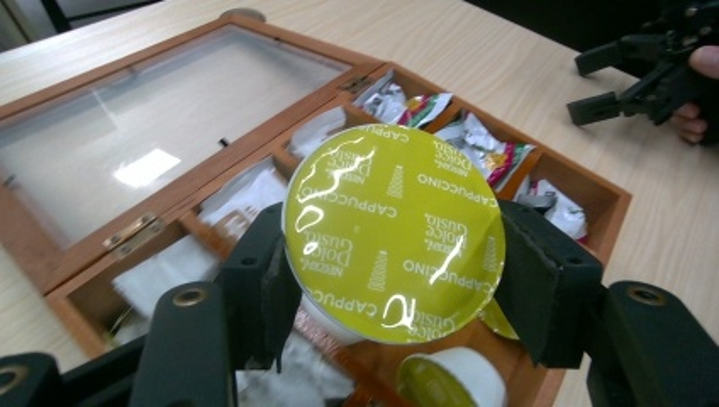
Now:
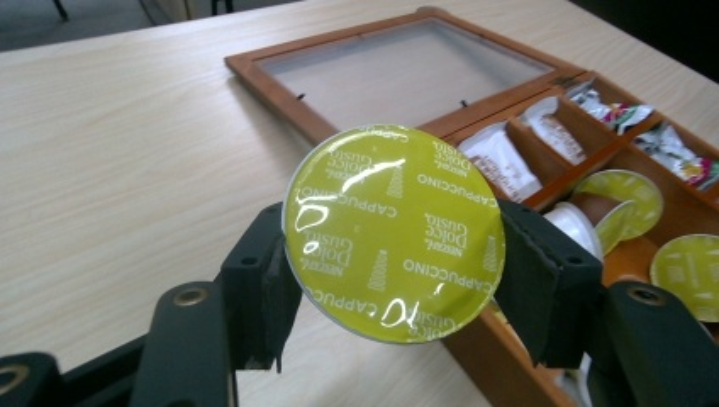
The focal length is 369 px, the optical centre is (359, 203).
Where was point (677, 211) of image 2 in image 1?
hidden
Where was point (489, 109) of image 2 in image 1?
[254, 143]
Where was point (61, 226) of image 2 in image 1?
out of view
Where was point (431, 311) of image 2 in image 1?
moved
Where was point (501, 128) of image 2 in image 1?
[267, 165]
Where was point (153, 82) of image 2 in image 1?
out of view
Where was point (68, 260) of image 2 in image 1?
out of view
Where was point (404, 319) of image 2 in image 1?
moved
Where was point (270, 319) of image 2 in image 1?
on the gripper
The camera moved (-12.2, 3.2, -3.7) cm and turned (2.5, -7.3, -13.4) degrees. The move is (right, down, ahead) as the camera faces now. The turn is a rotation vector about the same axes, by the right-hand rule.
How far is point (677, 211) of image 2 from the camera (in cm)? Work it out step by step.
In image 1: hidden, so can't triangulate
Depth by eye ≈ 25.5 cm
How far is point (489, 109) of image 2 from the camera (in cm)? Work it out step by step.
In image 1: (254, 143)
Lens distortion: small
Without the rotation = (254, 143) rotated by (-2.5, 7.3, 13.4) degrees = (318, 144)
Disparity in x = 318 − 489 = -171 px
Pixels from centre = 318 − 359 = -41 px
Depth = (focal length × move right − pixels from centre × move ahead) ÷ disparity = (369 × (-12.2) − (-41) × (-3.7)) ÷ (-171) = (-4501.8 − 151.7) ÷ (-171) = -4653.5 ÷ (-171) = 27.2 cm
